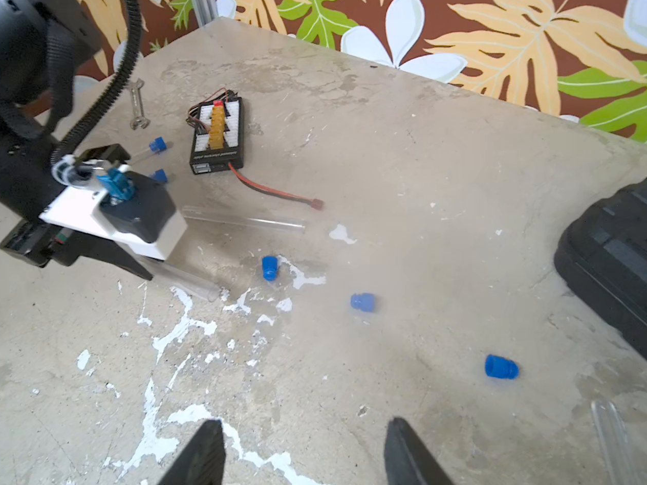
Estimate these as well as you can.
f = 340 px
depth check: the wrench at pixel (137,104) vs the surface at (163,335), which is farther
the wrench at pixel (137,104)
depth check: the connector board at pixel (218,139) vs the surface at (33,330), which is farther
the connector board at pixel (218,139)
depth check: the surface at (304,146) vs the surface at (149,405), which is farther
the surface at (304,146)
depth check: the surface at (501,105) vs the surface at (329,215), which is farther
the surface at (501,105)
What's the camera's distance to the surface at (534,105)?
roughly 20.1in
Taking depth into account, what's the distance between the wrench at pixel (137,104) and the connector board at pixel (218,139)?
roughly 8.5in
